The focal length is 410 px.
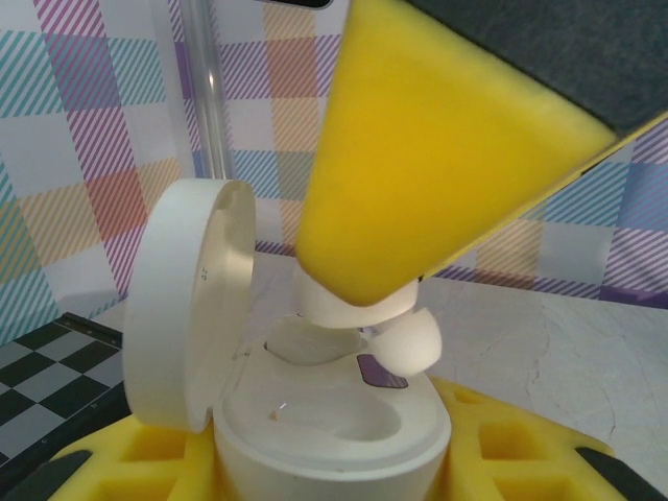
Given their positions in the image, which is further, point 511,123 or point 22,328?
point 22,328

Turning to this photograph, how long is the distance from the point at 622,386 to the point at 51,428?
0.494 metres

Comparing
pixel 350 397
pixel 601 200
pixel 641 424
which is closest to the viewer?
pixel 350 397

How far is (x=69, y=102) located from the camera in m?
0.514

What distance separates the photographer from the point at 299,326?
8.5cm

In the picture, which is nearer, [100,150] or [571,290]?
[100,150]

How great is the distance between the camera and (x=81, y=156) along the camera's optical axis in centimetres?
53.8

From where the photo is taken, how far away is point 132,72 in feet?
1.949

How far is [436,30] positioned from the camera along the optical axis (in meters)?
0.044

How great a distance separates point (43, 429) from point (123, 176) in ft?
1.283

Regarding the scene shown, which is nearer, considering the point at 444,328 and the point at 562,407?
the point at 562,407

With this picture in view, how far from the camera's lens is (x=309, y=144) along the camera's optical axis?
0.696 metres

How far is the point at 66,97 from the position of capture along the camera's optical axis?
51.1cm

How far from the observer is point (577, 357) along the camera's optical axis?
42.4cm

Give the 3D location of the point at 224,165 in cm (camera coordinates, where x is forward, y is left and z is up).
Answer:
(75.6, 19.0, 16.0)

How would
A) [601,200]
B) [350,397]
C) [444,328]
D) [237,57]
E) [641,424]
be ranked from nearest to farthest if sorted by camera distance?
[350,397], [641,424], [444,328], [601,200], [237,57]

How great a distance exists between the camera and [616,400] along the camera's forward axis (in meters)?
0.367

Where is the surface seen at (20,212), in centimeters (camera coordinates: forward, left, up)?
(47.5, 36.1, 4.6)

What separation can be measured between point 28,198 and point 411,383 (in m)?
0.561

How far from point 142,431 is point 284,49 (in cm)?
68.4

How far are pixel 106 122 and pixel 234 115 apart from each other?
8.87 inches

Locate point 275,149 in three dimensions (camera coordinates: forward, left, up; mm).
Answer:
(725, 94, 181)

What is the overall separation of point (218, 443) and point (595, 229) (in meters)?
0.641
